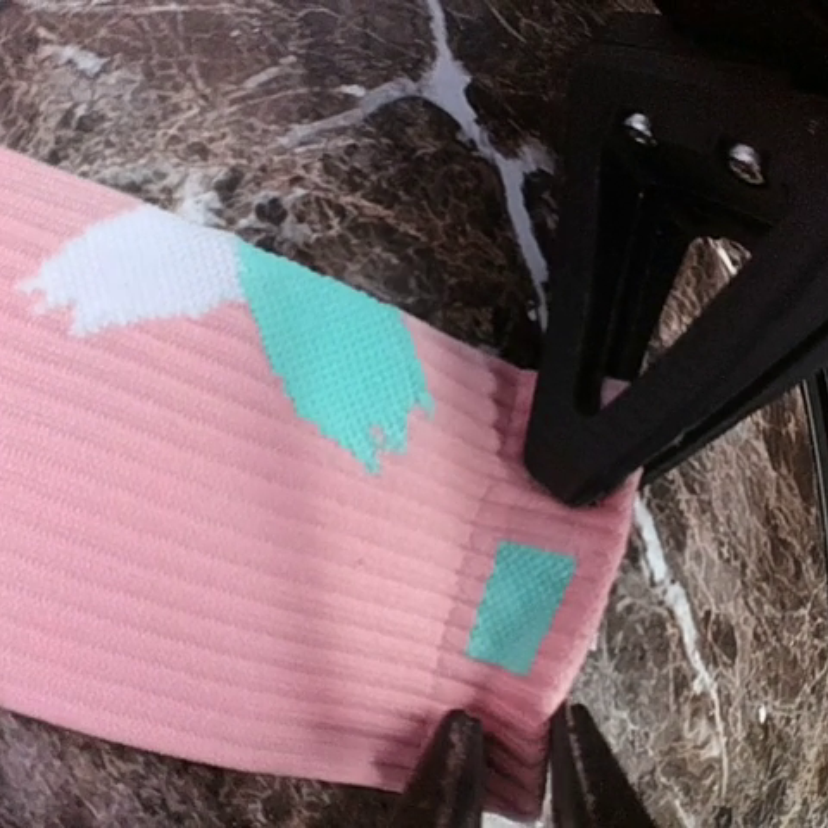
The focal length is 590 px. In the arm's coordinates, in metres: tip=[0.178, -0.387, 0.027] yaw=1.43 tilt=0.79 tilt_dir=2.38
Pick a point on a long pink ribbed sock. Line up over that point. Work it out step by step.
Long pink ribbed sock: at (263, 535)
Spot straight below the gripper: (517, 730)
Offset right in the picture ≈ -0.040 m
Offset up in the picture ≈ 0.034 m
Picture right, in the arm's axes = (cos(yaw), sin(yaw)) = (cos(1.43), sin(1.43)) = (0.140, 0.990)
Picture up, in the arm's axes = (-sin(yaw), cos(yaw)) = (-0.990, 0.140)
Move = offset right × picture right + offset up × picture up = -0.040 × (0.140, 0.990) + 0.034 × (-0.990, 0.140) = (-0.039, -0.035) m
Goal = tip + move = (0.178, -0.387) + (-0.039, -0.035) = (0.139, -0.422) m
Distance to move = √((-0.039)² + (-0.035)²) = 0.052 m
Lined up to begin with (within 0.02 m)? 0.052 ≥ 0.02, so no
